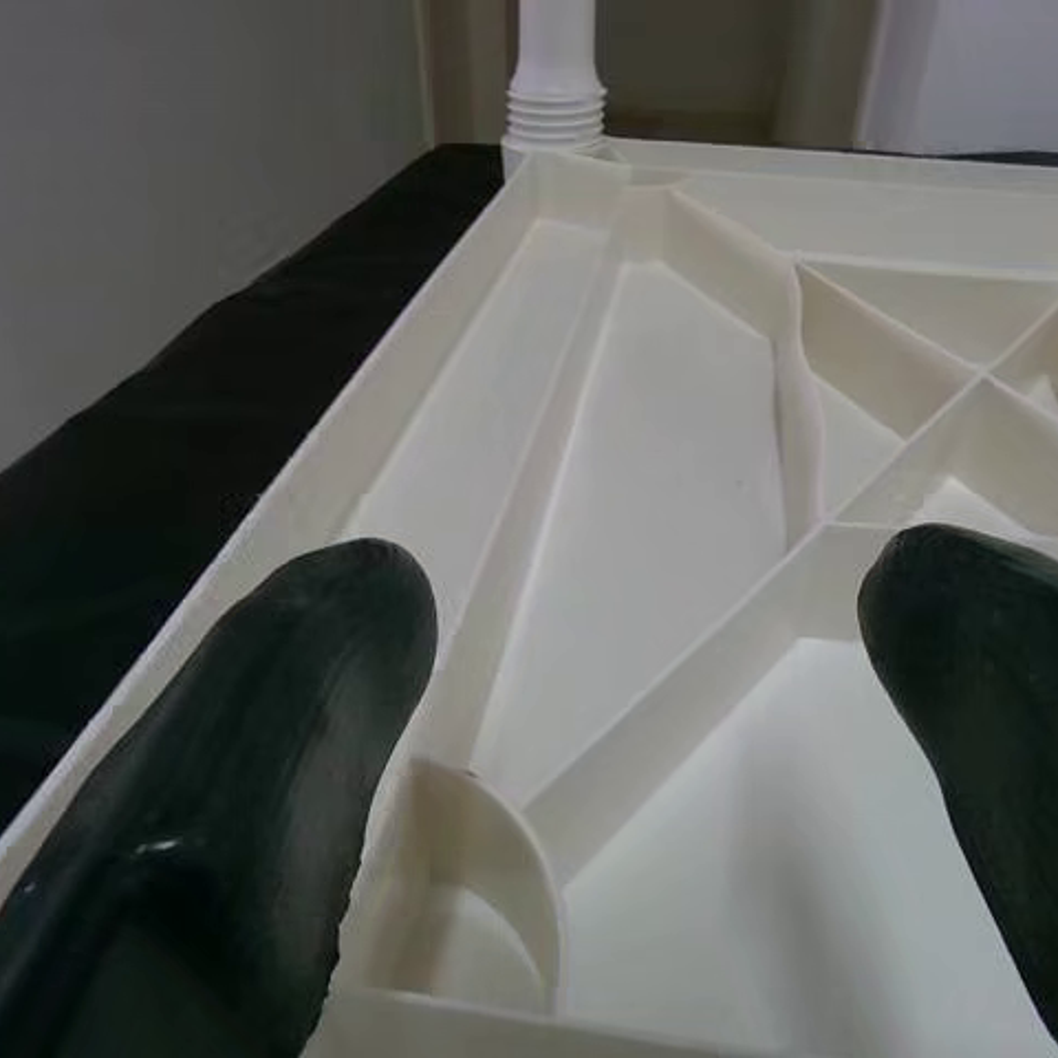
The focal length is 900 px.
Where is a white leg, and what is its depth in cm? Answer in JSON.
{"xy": [554, 98], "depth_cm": 39.2}
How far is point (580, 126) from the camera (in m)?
0.395
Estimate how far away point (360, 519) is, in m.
0.208
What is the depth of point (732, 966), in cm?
12.6
